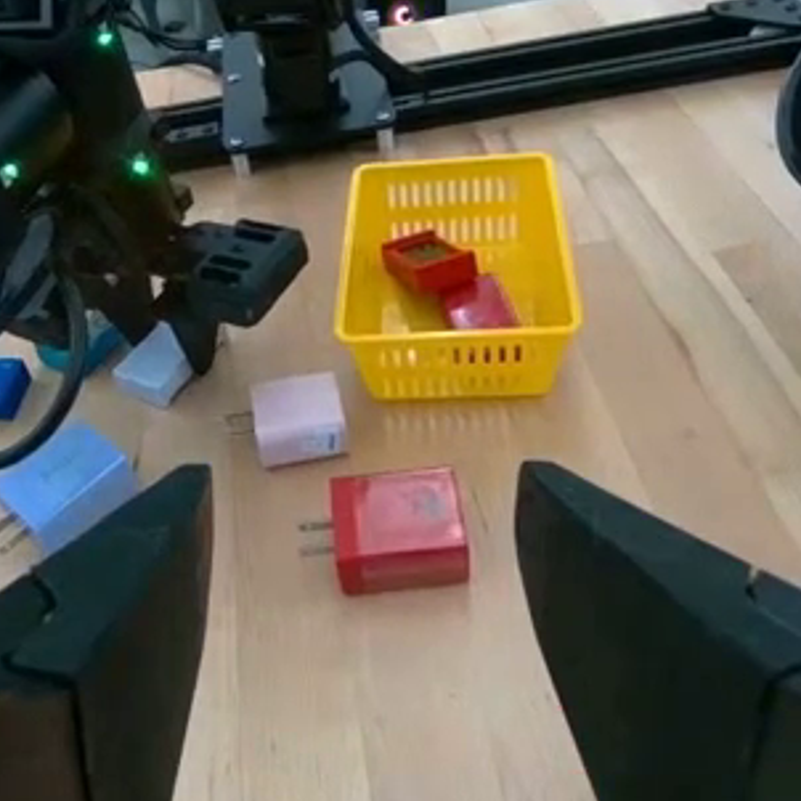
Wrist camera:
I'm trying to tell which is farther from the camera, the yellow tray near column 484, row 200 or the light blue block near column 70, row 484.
The yellow tray lies farther out.

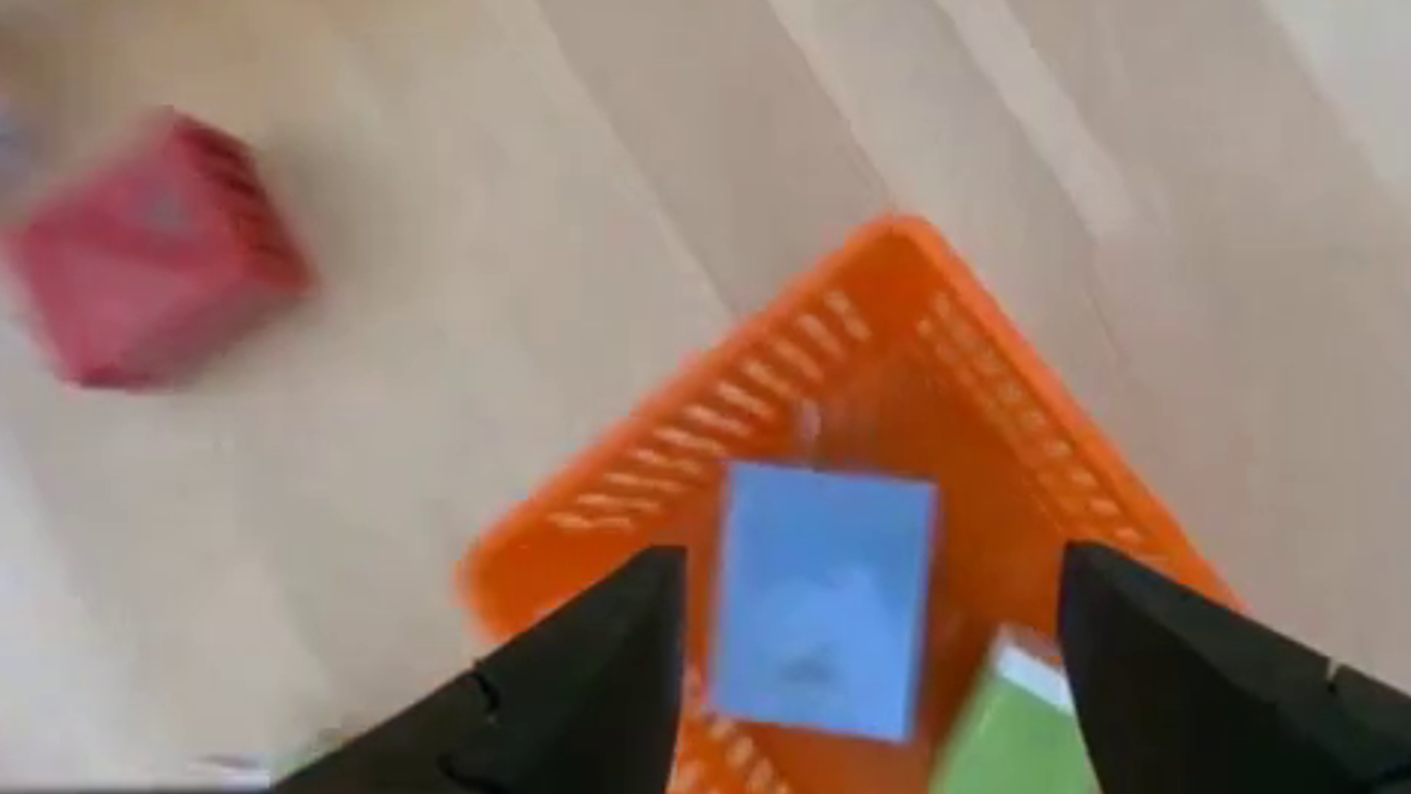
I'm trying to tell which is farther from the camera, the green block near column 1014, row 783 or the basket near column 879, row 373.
The basket lies farther out.

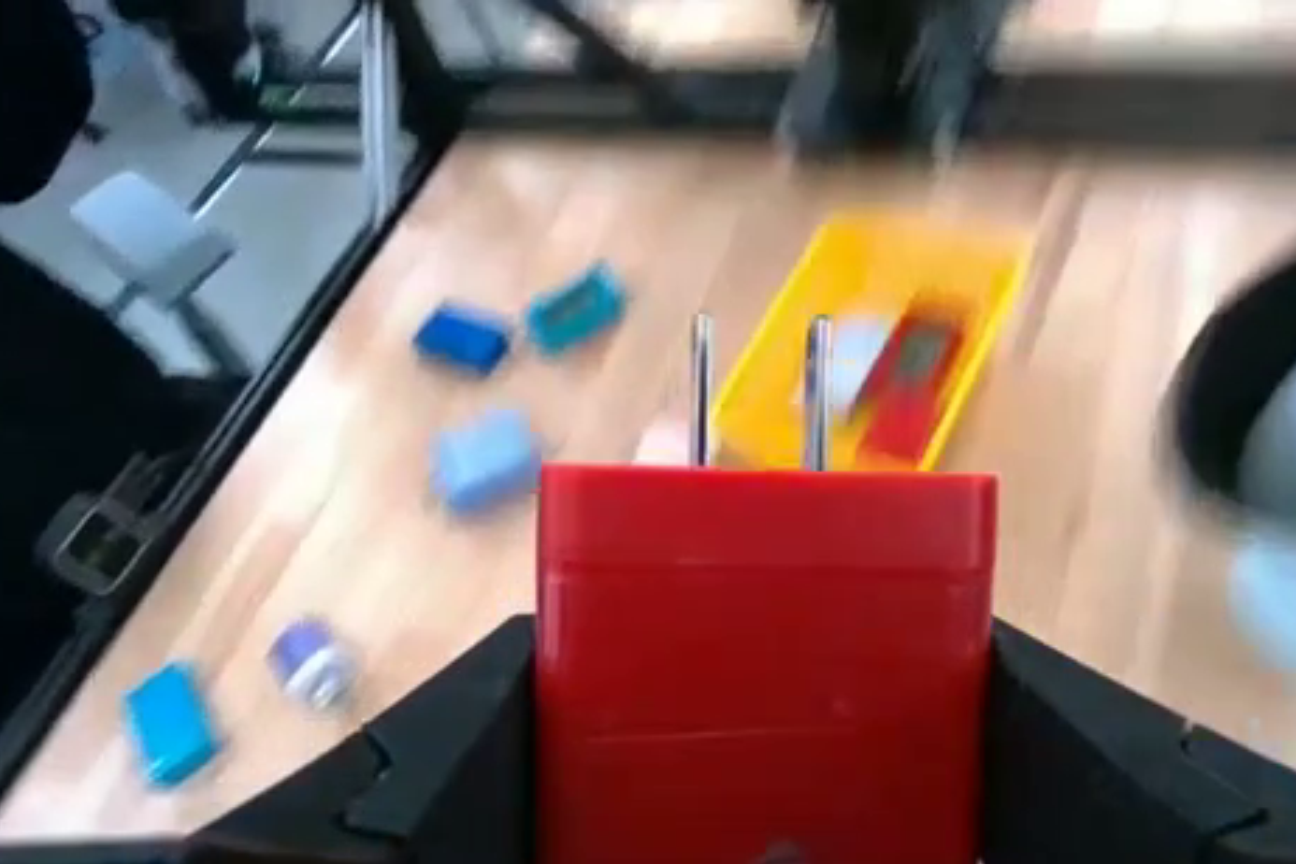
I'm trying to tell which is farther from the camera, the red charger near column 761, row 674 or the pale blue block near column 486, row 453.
The pale blue block lies farther out.

